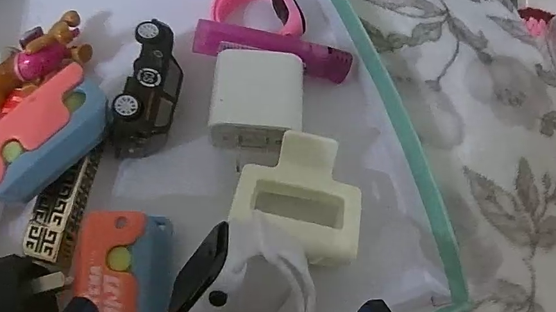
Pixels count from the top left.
Compared with the shallow teal-rimmed tray near <384, 77>, which side is the black toy car near <150, 90> on in the image, left or right?
a) right
b) left
Answer:
b) left
In which direction, left or right, would the toy pup near <25, 58> need to slide to be horizontally centred in this wrist-camera image?
a) left
b) right
Answer:
b) right
I'm trying to figure out the layout here. Is the cream block near <301, 202> on the left or the right of the toy pup near <25, 58> in the photo?
a) right
b) left
Answer:
a) right
To head to the cream block near <301, 202>, should the white charger near <259, 97> move down or up in the image?
a) down
b) up
Answer:
a) down
In terms of the image's left and right, which way does the white charger near <259, 97> go to reach the black toy car near <150, 90>?
a) right
b) left
Answer:
b) left
